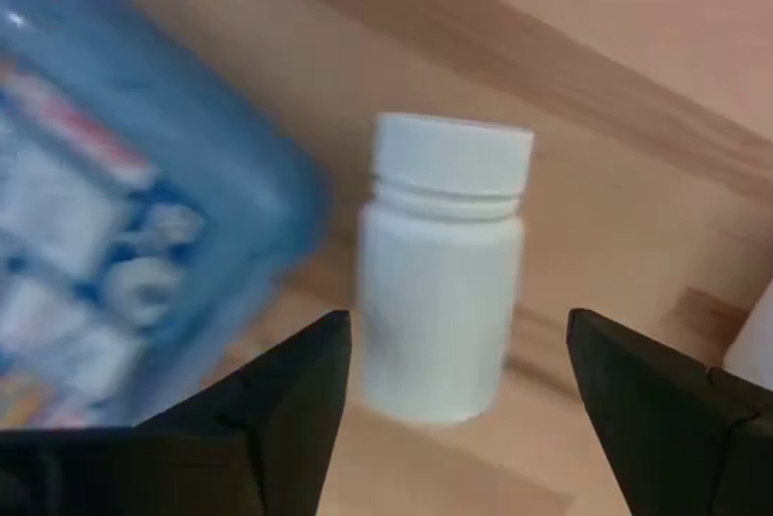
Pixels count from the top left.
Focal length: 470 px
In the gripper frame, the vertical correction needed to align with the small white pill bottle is 0.017m up.
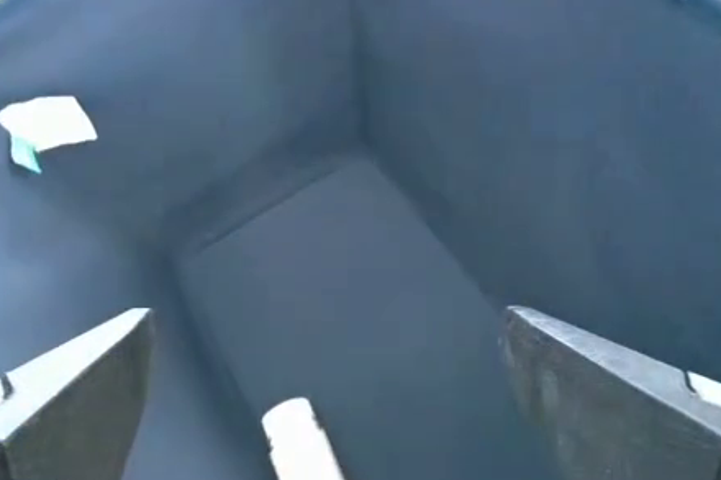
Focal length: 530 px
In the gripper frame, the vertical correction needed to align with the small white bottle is 0.197m down.
